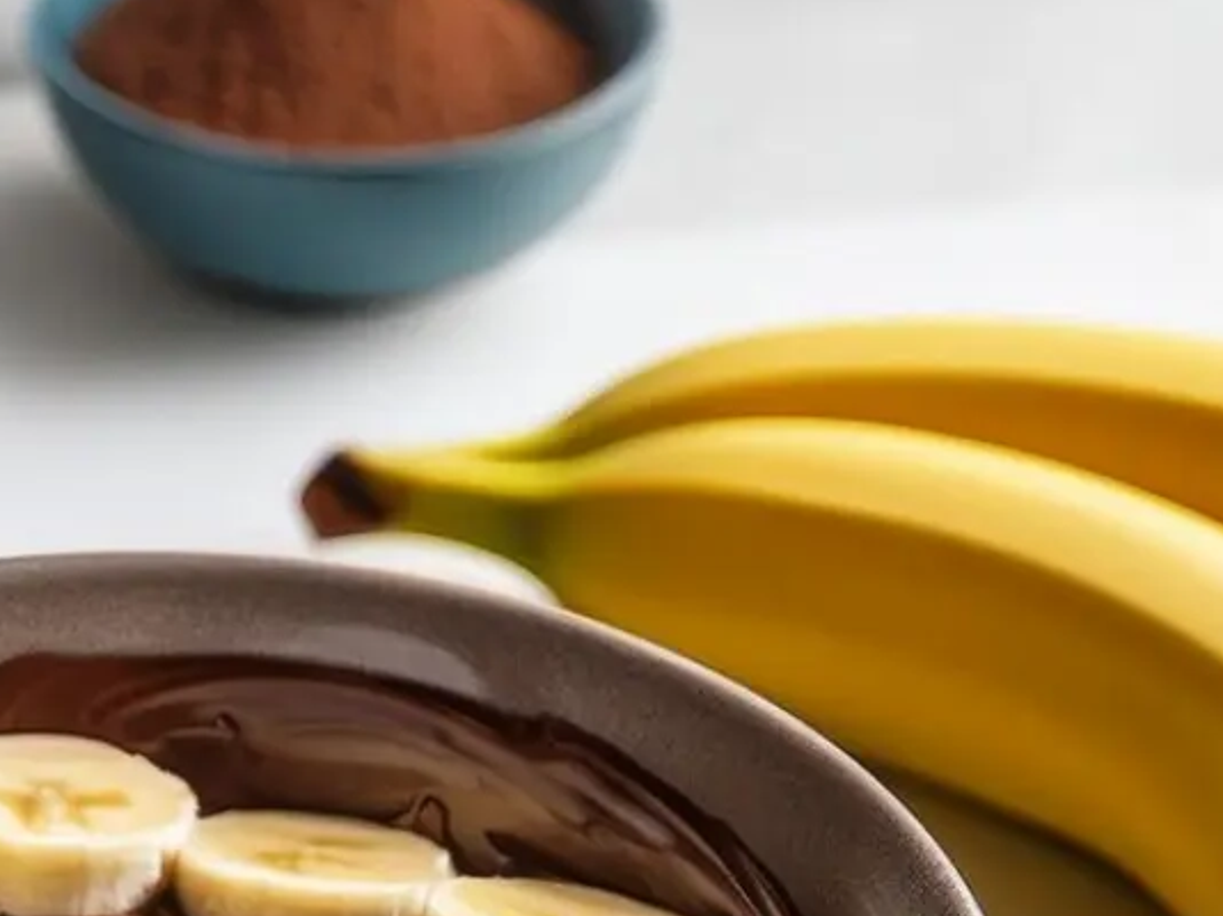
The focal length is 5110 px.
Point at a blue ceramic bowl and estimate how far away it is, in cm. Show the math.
Pixel: (351, 191)
Opposite edges: (62, 136), (646, 101)
Apparent size = sqrt((646 - 62)^2 + (136 - 101)^2) = 585 px
Actual size ≈ 9.0 cm
Distance from the camera = focal length * actual size / apparent size = 5110 * 9.0 / 585 = 78.6 cm
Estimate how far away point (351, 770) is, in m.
0.60
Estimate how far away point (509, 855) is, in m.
0.59
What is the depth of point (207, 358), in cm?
79.8
